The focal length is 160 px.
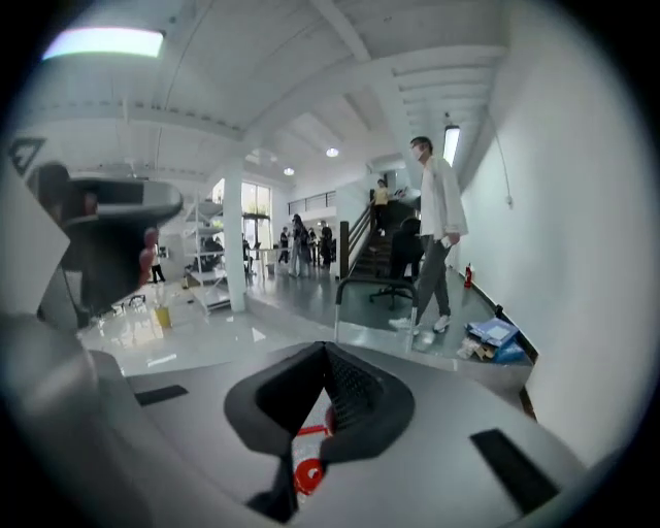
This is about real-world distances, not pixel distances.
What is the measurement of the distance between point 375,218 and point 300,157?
4243 millimetres

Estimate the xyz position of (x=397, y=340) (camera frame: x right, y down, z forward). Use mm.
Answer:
(421, 450, 858)

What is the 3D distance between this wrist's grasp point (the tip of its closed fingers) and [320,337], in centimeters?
156.8

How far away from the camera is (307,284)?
10.390 feet

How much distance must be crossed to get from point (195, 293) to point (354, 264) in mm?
3567

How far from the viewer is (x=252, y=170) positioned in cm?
560.5

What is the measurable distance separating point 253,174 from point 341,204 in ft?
16.541

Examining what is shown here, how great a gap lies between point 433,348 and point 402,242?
1035 mm

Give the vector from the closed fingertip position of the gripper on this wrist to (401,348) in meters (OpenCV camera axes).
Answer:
(0.459, 0.448, 0.747)

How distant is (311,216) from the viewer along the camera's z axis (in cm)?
717.5

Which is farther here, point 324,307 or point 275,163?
point 275,163

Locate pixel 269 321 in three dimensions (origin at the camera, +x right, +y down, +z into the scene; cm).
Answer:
(-81.0, 74.7, 202.2)

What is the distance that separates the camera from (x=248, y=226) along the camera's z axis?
6.588 m

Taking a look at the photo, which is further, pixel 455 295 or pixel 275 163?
pixel 275 163

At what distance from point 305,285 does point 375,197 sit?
12.257 feet

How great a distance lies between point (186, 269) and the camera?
2.914m

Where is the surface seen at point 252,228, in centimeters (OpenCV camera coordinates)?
(-355.0, -180.4, 675.4)

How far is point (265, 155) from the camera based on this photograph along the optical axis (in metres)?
5.408

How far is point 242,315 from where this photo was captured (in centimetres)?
224.3

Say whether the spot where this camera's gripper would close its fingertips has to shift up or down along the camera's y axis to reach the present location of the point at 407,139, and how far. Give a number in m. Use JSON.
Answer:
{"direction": "up", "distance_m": 1.883}

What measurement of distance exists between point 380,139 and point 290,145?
332.7 cm

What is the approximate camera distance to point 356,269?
3.538 metres

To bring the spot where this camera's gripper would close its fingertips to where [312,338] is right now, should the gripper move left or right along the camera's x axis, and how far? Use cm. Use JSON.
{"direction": "left", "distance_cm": 15.7}

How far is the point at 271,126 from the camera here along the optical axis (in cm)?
147.3

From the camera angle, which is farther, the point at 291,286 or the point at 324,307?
the point at 291,286

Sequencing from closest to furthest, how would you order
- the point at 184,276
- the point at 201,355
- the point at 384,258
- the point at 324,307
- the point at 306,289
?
1. the point at 201,355
2. the point at 324,307
3. the point at 306,289
4. the point at 384,258
5. the point at 184,276

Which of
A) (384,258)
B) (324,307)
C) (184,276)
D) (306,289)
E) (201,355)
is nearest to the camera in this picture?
(201,355)
